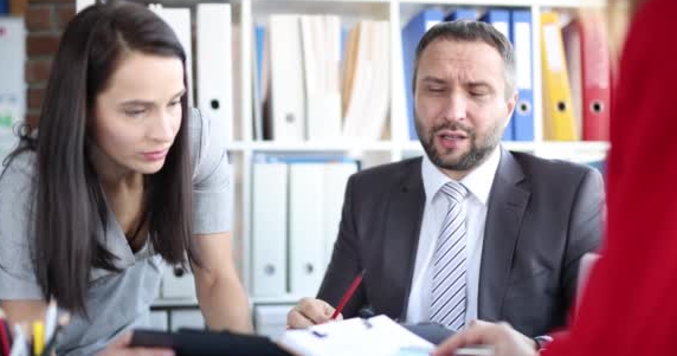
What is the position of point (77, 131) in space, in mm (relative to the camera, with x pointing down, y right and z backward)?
(-81, -456, -1257)

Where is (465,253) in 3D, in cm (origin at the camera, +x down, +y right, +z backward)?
(16, 27, -155)

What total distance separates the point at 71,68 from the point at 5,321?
0.58 metres

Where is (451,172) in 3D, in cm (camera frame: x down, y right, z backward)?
(-1, 26, -166)

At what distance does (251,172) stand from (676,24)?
1.74 meters

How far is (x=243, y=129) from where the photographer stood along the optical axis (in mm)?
2185

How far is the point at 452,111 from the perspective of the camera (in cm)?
161

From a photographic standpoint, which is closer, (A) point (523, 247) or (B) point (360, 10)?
(A) point (523, 247)

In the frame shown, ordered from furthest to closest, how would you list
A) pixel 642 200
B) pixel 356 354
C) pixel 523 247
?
pixel 523 247 > pixel 356 354 > pixel 642 200

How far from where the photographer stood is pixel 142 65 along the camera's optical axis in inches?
49.5

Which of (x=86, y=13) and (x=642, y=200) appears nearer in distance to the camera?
(x=642, y=200)

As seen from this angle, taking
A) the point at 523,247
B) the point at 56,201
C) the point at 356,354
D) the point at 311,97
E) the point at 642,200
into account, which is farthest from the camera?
the point at 311,97

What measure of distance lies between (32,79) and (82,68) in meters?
1.52

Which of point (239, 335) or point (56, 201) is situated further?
point (56, 201)

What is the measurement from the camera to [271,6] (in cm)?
230

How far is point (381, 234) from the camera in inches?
64.7

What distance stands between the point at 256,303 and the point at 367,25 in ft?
3.01

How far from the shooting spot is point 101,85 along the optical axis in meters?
1.27

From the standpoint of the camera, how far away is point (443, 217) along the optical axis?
1610 mm

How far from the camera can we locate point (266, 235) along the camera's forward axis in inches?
84.9

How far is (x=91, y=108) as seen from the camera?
4.24ft

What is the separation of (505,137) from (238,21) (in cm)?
94

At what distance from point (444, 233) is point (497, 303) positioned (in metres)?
0.19
